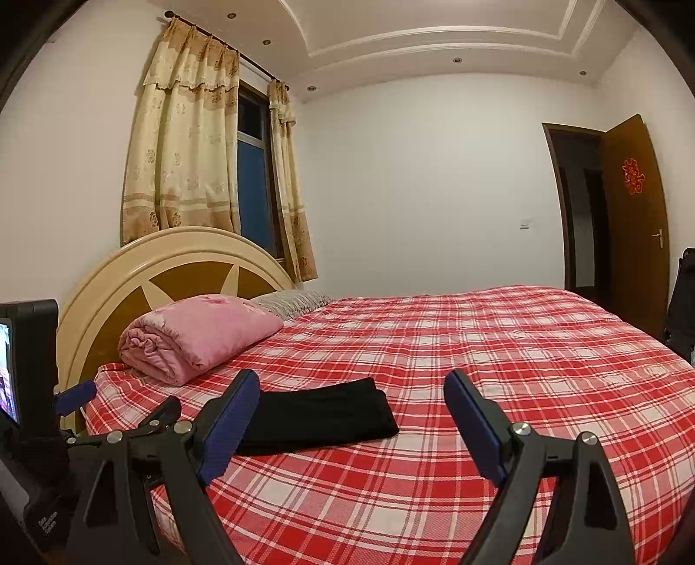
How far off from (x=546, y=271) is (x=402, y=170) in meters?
1.38

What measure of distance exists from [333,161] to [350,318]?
5.144 feet

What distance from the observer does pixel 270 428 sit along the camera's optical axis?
1.343ft

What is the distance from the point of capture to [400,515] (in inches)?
8.32

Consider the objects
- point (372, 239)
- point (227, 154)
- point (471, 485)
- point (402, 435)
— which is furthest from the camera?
point (372, 239)

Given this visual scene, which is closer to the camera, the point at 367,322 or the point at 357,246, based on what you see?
the point at 367,322

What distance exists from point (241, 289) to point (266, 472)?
1238 mm

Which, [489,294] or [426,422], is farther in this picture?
[489,294]

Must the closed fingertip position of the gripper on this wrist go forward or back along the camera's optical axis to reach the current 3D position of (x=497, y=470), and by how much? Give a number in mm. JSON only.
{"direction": "back", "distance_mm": 68}

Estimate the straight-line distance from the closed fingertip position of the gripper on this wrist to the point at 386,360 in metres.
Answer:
0.52

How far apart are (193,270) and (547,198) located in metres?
2.41

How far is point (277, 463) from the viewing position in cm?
32.4

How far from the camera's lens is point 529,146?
1.49m

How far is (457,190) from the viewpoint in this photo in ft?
5.88

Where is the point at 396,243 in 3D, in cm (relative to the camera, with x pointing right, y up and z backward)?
(35.7, 42.2, -197.6)

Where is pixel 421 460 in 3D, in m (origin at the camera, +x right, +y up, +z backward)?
(0.092, -0.208, -0.292)

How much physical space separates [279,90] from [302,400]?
2.44 meters

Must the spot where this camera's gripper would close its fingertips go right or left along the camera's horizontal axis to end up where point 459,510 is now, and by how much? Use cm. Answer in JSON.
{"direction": "right", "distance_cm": 11.3}

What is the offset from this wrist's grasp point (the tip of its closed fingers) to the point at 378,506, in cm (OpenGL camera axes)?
(3.1, -19.3, -10.1)

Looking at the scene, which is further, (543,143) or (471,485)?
(543,143)

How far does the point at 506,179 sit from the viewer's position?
164.0 cm

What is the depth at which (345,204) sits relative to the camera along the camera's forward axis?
2057mm

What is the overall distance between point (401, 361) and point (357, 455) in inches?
12.08

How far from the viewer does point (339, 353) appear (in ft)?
2.38

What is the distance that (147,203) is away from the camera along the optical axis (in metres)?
0.94

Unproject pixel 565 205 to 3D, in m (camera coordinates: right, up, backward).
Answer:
(1.683, 0.727, -1.482)

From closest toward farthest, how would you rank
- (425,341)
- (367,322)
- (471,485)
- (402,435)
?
(471,485), (402,435), (425,341), (367,322)
